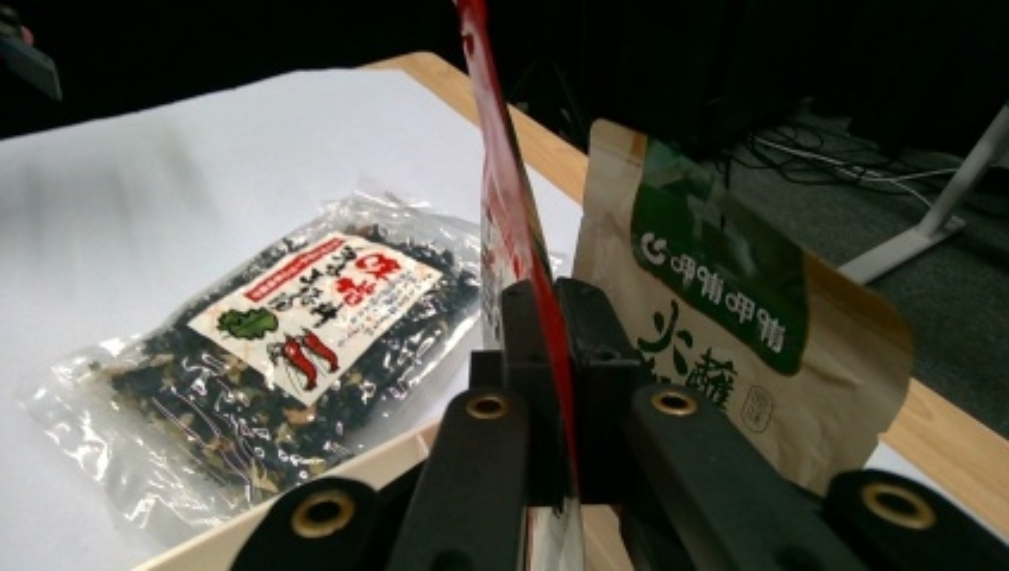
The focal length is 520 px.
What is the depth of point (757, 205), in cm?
154.2
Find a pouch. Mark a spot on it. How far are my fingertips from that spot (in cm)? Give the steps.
Where the fingertips would meet: pixel (544, 315), depth ≈ 11.2 cm
Pouch: pixel (727, 322), depth ≈ 15.9 cm
Forward = object depth - fingertip depth = 15.9 - 11.2 = 4.7 cm
Right of the fingertips ≈ 6.0 cm
Down from the fingertips ≈ 0.5 cm
Total distance = sqrt(forward^2 + right^2 + down^2) = sqrt(4.7^2 + 6.0^2 + 0.5^2) = 7.6 cm
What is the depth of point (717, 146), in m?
1.661
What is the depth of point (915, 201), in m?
1.549
